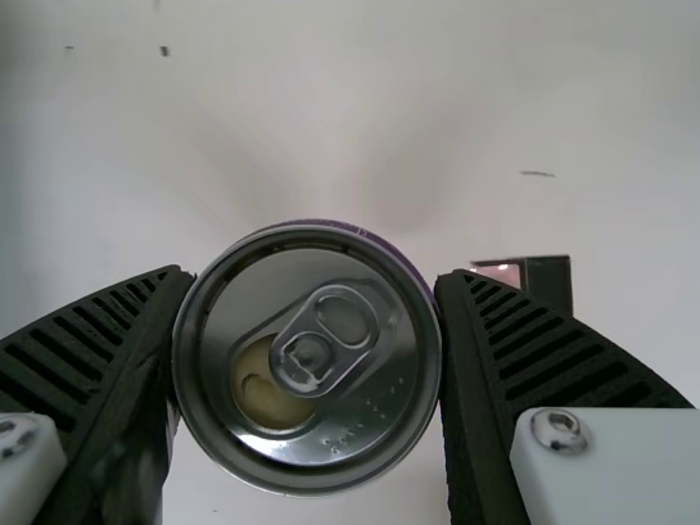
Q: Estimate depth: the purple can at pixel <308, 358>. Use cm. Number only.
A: 10
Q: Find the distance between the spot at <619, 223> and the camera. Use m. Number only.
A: 0.35
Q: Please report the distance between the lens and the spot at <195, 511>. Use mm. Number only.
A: 331
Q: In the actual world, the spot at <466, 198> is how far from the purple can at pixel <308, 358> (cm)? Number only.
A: 26
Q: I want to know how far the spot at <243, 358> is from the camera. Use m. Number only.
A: 0.11
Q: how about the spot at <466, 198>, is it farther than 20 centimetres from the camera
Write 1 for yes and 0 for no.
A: 1
